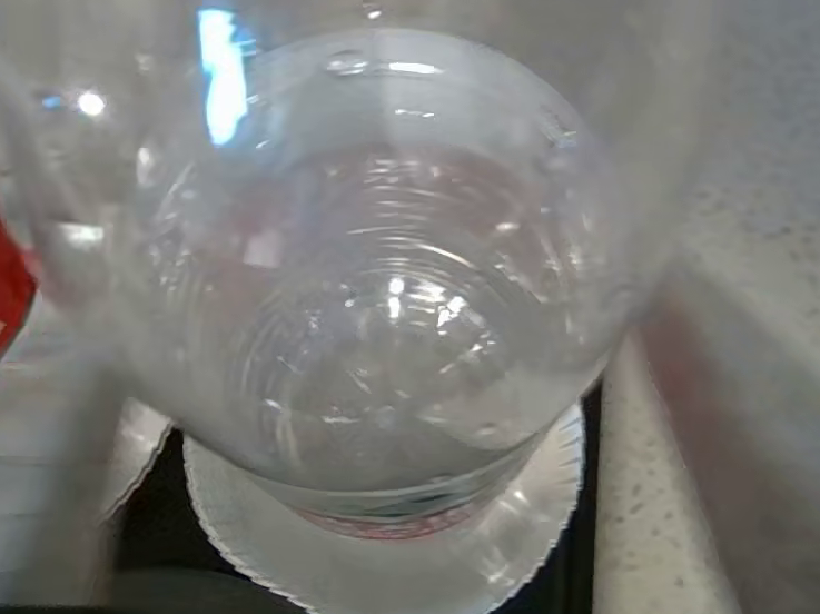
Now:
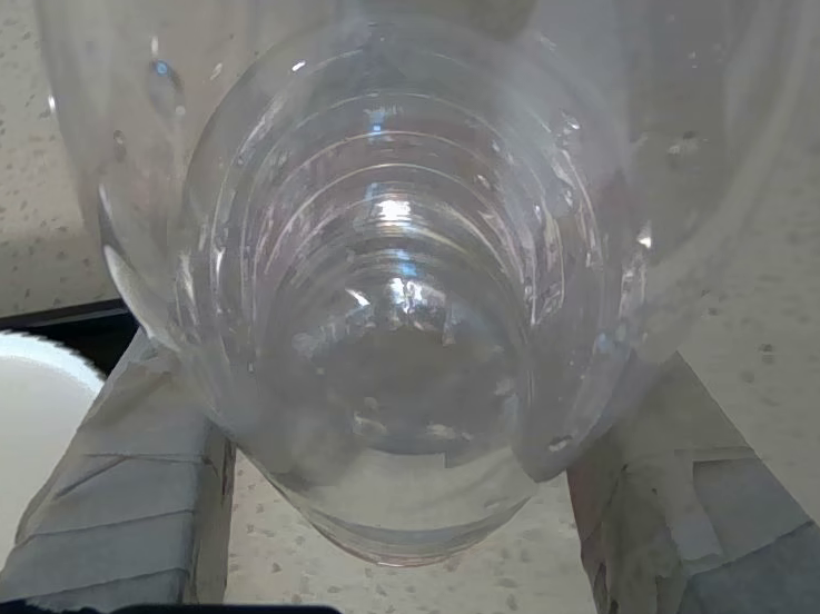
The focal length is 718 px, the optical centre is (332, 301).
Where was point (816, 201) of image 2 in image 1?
out of view
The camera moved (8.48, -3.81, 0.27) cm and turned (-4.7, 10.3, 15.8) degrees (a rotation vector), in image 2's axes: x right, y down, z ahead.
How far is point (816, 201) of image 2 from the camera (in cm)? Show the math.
Match in image 1: out of view, so can't triangulate
Depth by eye ~ 18.6 cm
